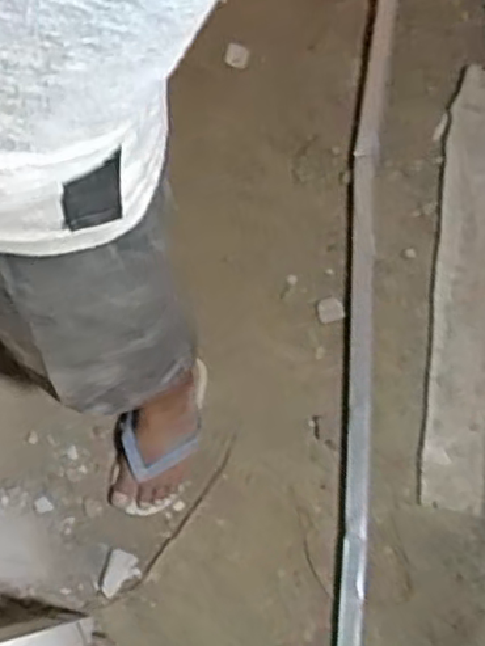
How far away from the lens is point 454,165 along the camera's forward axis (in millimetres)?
1261

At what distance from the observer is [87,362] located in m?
0.675

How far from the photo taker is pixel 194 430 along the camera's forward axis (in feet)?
3.698

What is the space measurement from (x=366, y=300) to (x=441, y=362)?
0.448 feet

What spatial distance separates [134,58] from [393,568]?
99.0 centimetres

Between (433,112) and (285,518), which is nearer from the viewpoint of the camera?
(285,518)

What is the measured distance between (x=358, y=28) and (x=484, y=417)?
2.138ft

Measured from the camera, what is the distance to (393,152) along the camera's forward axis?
4.271 feet

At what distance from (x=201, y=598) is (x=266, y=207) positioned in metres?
0.582

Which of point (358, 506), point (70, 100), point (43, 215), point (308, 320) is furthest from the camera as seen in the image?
point (308, 320)

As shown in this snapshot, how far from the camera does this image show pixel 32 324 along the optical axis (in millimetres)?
607

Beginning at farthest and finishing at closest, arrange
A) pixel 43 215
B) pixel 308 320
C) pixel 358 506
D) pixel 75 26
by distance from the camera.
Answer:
1. pixel 308 320
2. pixel 358 506
3. pixel 43 215
4. pixel 75 26

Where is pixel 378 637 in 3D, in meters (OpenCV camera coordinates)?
(0.176, 0.407, 1.062)

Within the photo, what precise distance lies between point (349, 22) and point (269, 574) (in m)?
0.869

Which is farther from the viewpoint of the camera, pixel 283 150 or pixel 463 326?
pixel 283 150

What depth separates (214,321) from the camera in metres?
1.255

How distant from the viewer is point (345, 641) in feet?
3.473

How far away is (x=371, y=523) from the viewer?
44.63 inches

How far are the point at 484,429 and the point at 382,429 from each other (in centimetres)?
14.1

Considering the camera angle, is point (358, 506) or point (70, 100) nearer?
point (70, 100)

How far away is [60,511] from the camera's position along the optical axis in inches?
43.81

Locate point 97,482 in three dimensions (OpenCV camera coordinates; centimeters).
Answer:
(-19.6, 21.8, 111.9)

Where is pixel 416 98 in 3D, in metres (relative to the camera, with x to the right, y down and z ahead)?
(0.274, -0.353, 1.335)
